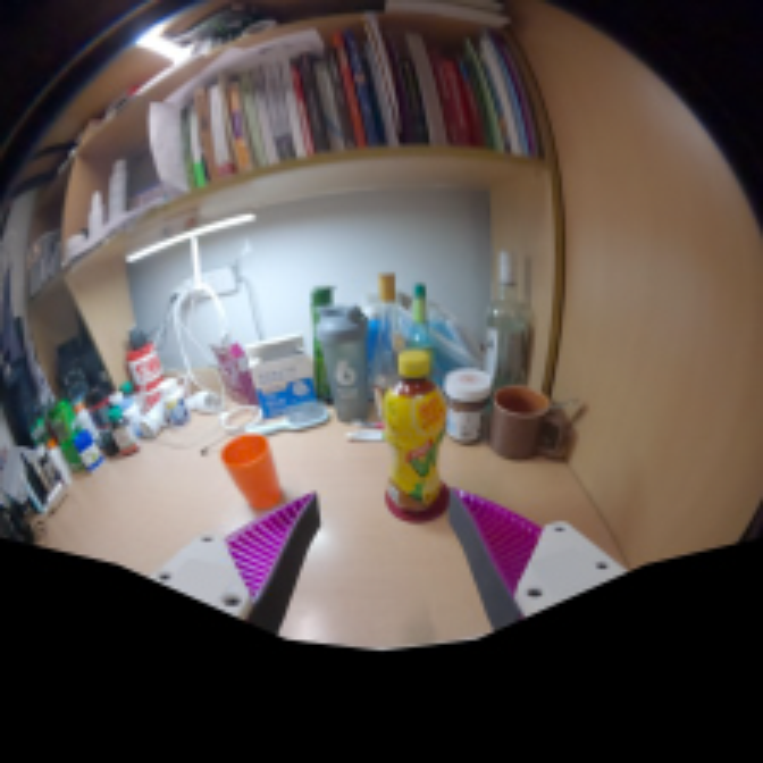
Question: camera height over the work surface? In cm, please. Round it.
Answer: The camera is at 33 centimetres.

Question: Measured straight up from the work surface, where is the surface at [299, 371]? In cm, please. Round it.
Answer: It's 9 centimetres up.

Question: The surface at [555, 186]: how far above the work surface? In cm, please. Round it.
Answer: It's 44 centimetres up.

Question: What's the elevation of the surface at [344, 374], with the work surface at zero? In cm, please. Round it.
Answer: Its height is 11 centimetres.

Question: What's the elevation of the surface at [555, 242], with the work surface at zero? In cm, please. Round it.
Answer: It's 34 centimetres up.

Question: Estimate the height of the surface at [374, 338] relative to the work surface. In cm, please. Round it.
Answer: It's 16 centimetres up.

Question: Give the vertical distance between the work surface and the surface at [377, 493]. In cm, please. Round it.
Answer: Its height is 0 centimetres.

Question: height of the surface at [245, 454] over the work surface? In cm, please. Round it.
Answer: Its height is 6 centimetres.

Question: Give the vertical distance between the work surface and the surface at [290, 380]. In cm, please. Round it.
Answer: Its height is 8 centimetres.

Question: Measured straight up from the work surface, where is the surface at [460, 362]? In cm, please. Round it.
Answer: Its height is 9 centimetres.

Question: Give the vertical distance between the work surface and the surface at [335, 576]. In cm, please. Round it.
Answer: Its height is 0 centimetres.

